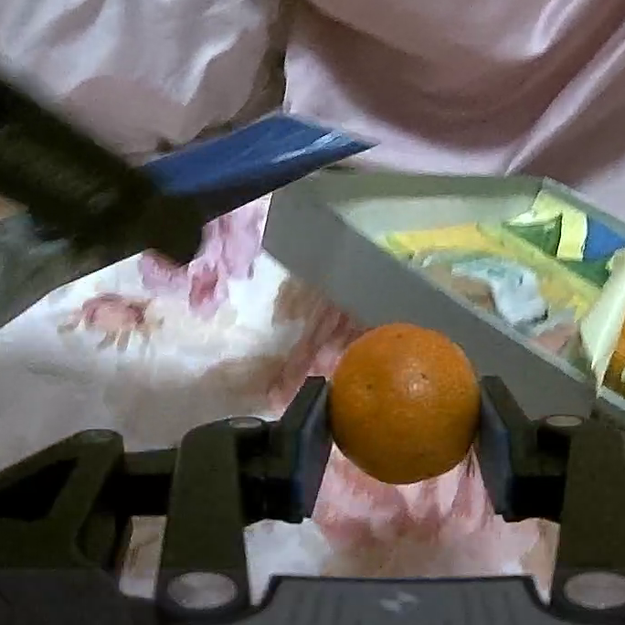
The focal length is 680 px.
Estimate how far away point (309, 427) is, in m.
0.11
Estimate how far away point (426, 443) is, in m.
0.12
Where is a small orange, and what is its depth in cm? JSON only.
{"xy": [405, 386], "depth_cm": 12.6}
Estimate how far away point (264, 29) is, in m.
0.46
